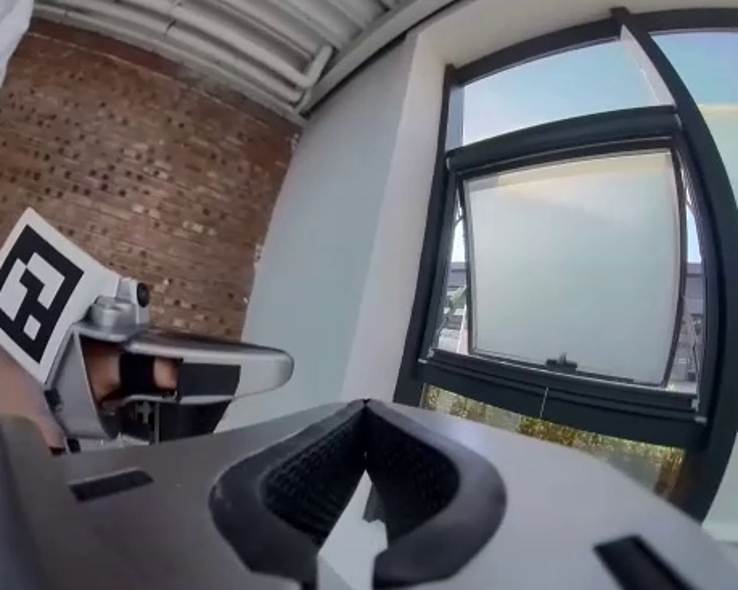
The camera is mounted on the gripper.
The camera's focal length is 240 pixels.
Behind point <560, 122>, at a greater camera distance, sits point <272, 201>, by 1.010 m.
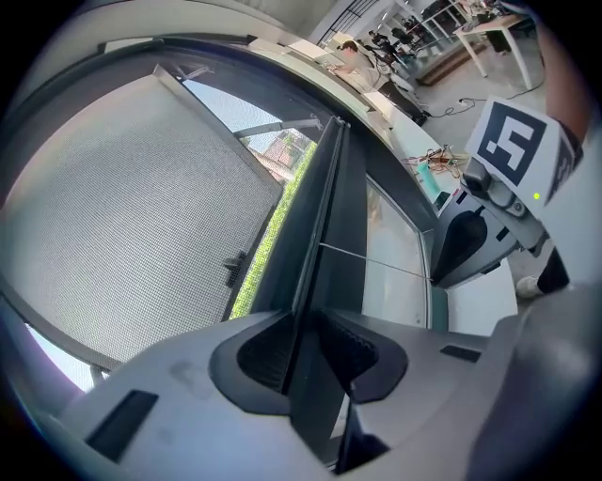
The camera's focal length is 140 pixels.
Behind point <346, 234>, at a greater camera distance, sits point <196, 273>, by 0.179 m.
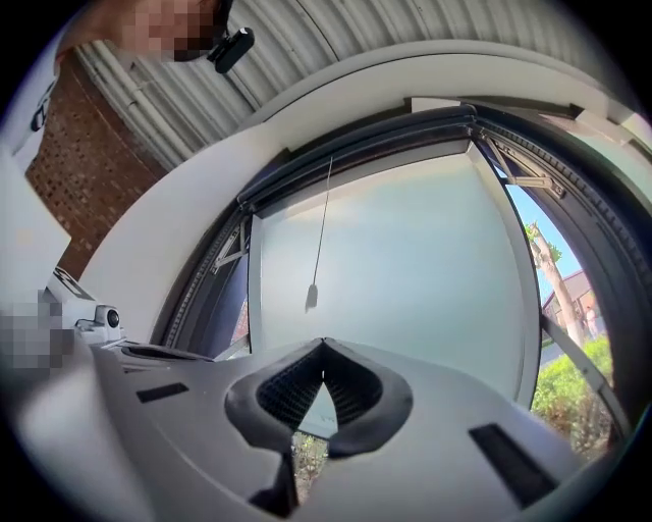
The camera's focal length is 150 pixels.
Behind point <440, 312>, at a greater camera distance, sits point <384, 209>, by 0.108 m.
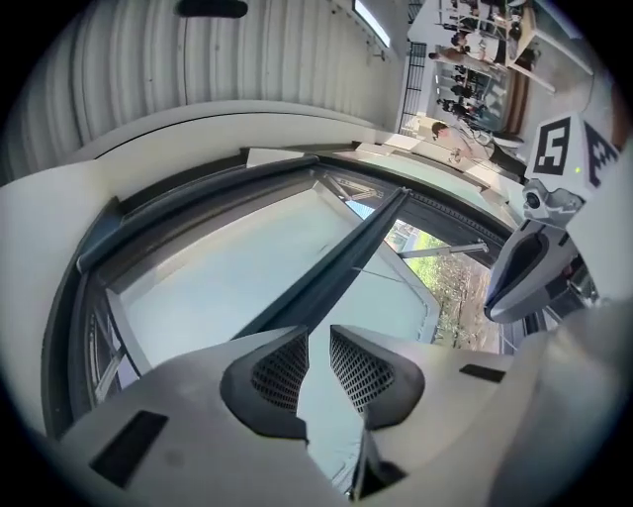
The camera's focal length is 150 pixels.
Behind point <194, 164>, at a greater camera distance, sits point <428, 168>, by 0.734 m.
